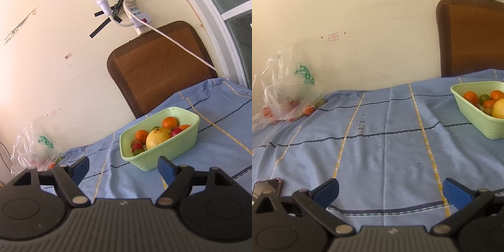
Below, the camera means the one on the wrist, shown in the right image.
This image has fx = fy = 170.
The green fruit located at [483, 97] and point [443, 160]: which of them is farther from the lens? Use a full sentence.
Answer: Of the green fruit located at [483, 97] and point [443, 160], the camera is farther from the green fruit located at [483, 97].
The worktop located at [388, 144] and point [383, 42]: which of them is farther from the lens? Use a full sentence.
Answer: Of the worktop located at [388, 144] and point [383, 42], the camera is farther from point [383, 42].
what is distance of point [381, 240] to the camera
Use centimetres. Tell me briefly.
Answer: In camera coordinates, point [381, 240] has a depth of 5.0 cm.
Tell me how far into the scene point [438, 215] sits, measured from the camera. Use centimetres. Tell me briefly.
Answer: Point [438, 215] lies at roughly 16.7 cm from the camera.
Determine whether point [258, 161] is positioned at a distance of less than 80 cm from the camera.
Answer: yes
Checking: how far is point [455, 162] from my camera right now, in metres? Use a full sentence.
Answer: The estimated depth of point [455, 162] from the camera is 0.229 m.
